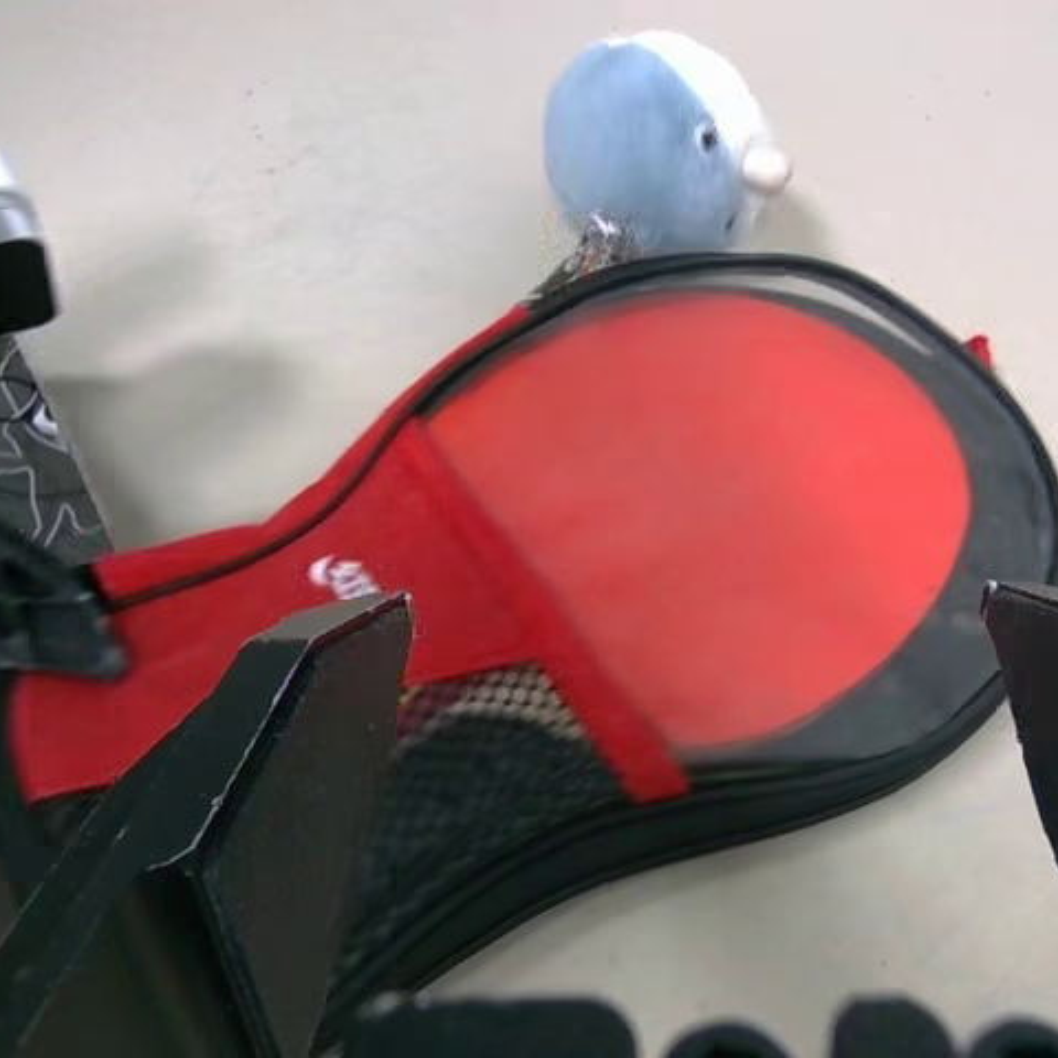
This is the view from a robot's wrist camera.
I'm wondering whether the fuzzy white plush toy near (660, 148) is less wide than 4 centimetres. No.
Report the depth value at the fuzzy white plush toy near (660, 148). About 26.7 centimetres.
